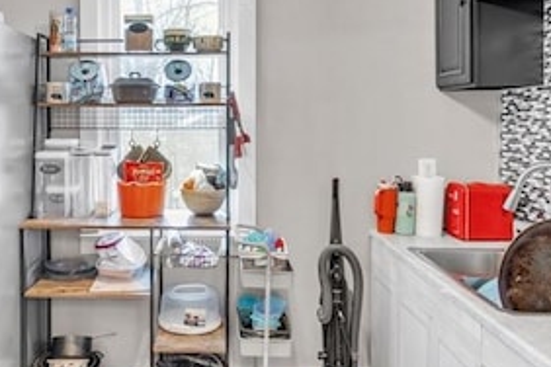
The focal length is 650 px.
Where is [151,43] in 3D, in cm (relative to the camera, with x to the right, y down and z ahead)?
(-59, -66, 295)

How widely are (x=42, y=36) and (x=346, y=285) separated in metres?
1.92

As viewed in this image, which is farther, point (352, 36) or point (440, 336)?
point (352, 36)

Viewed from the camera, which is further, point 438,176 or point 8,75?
point 438,176

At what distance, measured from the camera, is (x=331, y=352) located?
3.13m

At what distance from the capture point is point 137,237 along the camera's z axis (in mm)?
3245

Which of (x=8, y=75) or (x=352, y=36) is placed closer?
(x=8, y=75)

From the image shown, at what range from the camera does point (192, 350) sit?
2.81m

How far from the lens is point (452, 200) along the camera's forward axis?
3072mm

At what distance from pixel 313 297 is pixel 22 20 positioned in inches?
80.7

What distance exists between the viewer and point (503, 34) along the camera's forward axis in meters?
2.91

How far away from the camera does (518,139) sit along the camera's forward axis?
10.5ft

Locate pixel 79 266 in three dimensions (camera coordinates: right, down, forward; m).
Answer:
(-0.95, 0.40, 3.07)

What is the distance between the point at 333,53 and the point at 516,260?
157 cm

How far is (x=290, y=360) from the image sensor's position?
3.39 m

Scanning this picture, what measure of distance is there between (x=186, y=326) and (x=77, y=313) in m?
0.70

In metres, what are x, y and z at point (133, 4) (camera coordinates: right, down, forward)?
(-0.73, -0.92, 3.20)

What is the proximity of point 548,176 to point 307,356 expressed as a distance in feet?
4.70

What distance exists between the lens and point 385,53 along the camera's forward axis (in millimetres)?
3293

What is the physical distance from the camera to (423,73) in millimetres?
3319

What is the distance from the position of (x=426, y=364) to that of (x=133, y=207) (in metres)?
1.37
